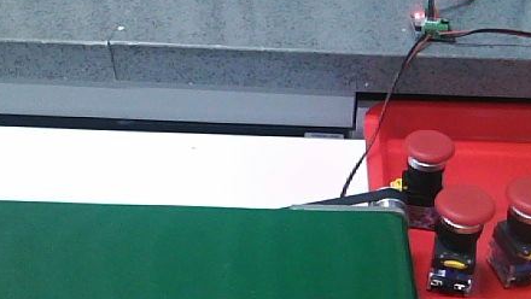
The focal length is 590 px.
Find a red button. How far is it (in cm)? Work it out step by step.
Pixel: (464, 204)
Edges: (436, 206), (494, 206)
Size in pixels = 494 - 436 = 58 px
Real size ≈ 3.7 cm
Depth = focal length · real size / size in pixels = 590 · 3.7 / 58 = 37.6 cm
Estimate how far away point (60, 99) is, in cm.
57.6
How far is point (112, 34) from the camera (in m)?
0.532
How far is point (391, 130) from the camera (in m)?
0.568
